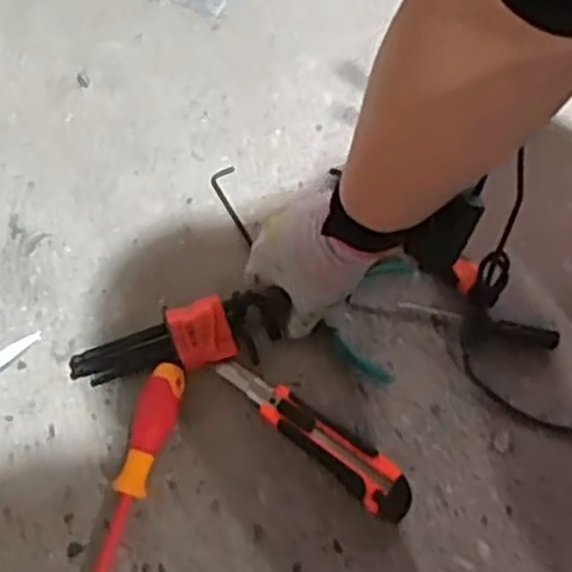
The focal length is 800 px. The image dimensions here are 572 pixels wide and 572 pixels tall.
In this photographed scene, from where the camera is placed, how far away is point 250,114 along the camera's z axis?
81.0 cm

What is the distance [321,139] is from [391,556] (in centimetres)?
39.9

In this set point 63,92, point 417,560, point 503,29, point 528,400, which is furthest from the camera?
point 63,92

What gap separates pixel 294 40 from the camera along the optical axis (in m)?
0.85

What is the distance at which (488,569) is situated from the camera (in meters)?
0.63

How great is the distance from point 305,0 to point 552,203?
34.0 cm

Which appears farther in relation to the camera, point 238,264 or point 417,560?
point 238,264

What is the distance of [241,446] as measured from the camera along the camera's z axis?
2.177 ft

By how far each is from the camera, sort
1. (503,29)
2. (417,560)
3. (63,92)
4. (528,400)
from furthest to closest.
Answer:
(63,92), (528,400), (417,560), (503,29)

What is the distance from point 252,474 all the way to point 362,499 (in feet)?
0.29

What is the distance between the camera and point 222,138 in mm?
791

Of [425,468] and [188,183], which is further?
[188,183]

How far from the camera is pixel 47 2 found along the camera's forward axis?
84.3 centimetres

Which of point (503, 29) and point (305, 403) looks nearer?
point (503, 29)

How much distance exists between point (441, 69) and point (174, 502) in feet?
1.32

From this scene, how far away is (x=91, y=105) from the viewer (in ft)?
2.65

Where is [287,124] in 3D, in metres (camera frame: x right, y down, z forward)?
(0.001, -0.163, 0.811)

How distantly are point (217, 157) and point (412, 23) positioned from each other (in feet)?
1.30

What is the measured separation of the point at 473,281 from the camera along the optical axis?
726 millimetres

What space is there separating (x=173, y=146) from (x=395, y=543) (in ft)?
1.35

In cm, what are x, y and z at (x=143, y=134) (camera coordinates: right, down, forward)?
(-14.3, -15.1, 79.6)

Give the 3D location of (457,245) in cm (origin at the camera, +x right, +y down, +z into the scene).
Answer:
(12.6, -3.0, 60.2)

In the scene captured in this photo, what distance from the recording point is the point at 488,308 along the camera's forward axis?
71.7cm
